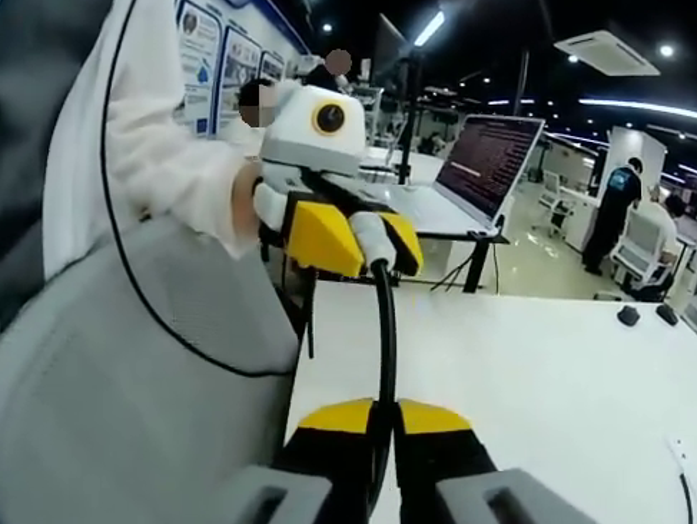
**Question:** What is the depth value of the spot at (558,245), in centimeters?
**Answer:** 334.8cm.

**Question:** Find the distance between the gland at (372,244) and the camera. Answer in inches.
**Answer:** 5.3in.

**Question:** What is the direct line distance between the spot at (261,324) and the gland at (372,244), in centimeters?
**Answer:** 27.8cm.

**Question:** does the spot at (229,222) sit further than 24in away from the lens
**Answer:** Nope.

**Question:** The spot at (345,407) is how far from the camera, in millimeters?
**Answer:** 102mm.

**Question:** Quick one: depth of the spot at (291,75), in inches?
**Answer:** 148.3in.

